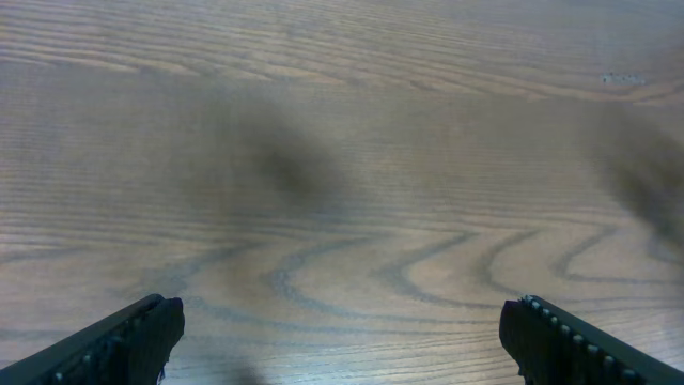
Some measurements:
Which one is less deep in the scene, the point at column 506, row 221 or the point at column 103, row 204?
point at column 103, row 204

What's the z-distance of the point at column 183, row 26 from the camera in centimeters?
37.9

Tell me how far into the scene the point at column 52, row 276 sits, measured from the camera. Measure in centimeters.
27.3

How far apart are the point at column 2, row 104 and the point at column 506, row 221 in real space, point to point in centimeters?
50.4

Depth of the point at column 2, row 104 from the viewer in centimeters?
31.1

The point at column 619, row 90 is how far from the camera in centimeters?
50.1

